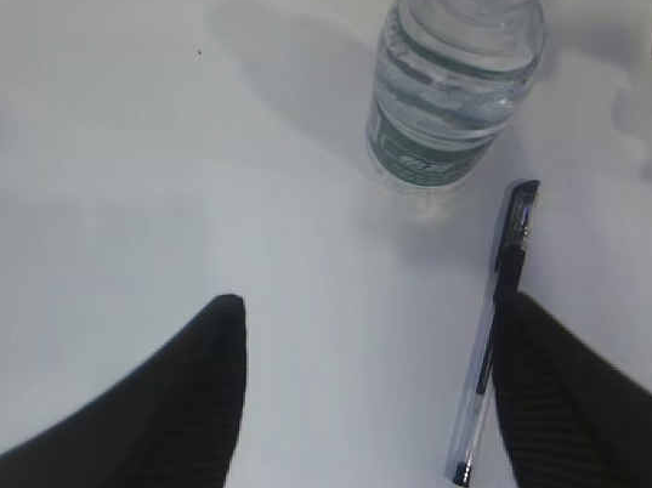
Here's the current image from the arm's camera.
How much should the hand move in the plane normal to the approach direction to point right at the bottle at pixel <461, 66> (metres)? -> 0.030m to the right, 0.038m up
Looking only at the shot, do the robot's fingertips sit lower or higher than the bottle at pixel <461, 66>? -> Lower
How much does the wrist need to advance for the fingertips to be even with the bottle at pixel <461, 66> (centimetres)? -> About 9.0cm
